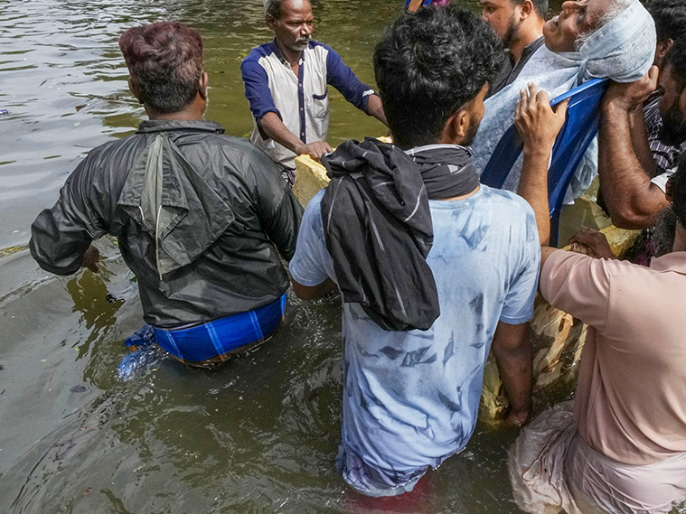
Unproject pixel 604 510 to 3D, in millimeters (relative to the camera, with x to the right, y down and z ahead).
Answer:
(904, 878, 1901)

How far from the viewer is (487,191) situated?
5.13 feet

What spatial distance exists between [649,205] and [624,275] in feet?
1.94

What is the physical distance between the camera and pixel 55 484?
260 cm

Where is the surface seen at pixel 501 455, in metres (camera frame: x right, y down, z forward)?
(0.70, 0.87, 2.47)

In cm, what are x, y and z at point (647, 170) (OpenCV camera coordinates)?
(123, -35, 217)

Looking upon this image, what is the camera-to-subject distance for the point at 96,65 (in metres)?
8.52

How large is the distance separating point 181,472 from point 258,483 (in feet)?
1.15

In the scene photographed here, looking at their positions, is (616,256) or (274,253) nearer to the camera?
(616,256)

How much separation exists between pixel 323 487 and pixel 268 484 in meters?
0.24

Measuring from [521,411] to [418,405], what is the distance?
2.01ft

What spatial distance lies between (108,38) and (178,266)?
882cm

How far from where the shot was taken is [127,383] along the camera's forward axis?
3.09 metres

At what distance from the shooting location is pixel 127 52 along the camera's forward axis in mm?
2307

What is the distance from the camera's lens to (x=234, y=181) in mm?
2419

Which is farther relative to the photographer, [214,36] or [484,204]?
[214,36]

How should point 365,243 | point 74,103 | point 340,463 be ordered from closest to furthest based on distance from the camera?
1. point 365,243
2. point 340,463
3. point 74,103

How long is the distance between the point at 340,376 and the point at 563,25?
195cm

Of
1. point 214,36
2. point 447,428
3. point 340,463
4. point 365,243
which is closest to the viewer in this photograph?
point 365,243

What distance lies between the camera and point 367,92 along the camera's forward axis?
149 inches

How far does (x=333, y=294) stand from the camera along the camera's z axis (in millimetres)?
3412

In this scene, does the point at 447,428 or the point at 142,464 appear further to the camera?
the point at 142,464

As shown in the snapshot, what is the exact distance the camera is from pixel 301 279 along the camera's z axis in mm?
1777
